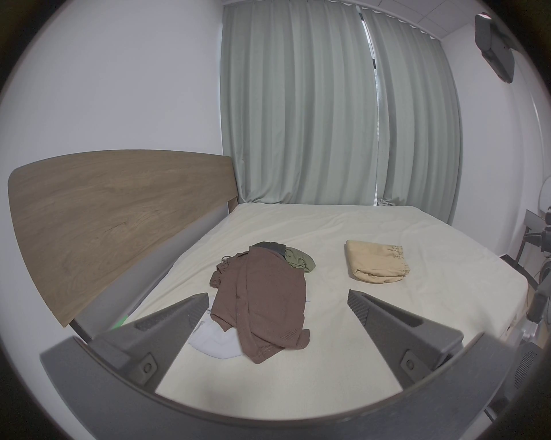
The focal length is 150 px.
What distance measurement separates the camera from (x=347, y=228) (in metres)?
0.87

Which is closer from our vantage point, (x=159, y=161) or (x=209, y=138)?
(x=159, y=161)

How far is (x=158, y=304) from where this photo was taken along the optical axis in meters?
0.35

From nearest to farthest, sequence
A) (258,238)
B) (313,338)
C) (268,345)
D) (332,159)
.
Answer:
1. (268,345)
2. (313,338)
3. (258,238)
4. (332,159)

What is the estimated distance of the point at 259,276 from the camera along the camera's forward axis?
0.41 meters

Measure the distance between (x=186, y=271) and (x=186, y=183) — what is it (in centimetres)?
46.4

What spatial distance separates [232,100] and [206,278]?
1.46m

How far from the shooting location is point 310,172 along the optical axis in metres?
1.36

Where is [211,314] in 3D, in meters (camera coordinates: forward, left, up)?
(0.301, 0.152, -0.226)

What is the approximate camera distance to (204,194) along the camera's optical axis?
88.0cm

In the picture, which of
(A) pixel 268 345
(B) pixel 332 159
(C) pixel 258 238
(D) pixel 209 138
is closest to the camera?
(A) pixel 268 345

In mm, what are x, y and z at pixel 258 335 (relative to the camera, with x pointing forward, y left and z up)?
(261, 35, -239)

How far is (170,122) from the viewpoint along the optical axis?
59.1 centimetres

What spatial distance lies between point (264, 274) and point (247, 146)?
1.25m

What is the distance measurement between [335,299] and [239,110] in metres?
1.57

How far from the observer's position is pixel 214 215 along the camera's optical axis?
1.09 meters

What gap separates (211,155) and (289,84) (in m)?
0.98

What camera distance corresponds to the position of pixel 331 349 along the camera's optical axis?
260 millimetres

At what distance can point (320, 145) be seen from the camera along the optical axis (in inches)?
50.14

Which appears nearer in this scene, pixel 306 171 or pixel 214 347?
pixel 214 347

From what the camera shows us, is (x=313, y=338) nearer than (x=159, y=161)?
Yes

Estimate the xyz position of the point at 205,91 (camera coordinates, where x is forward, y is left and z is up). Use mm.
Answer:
(888, 555, 1028)

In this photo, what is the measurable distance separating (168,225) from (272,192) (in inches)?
41.32
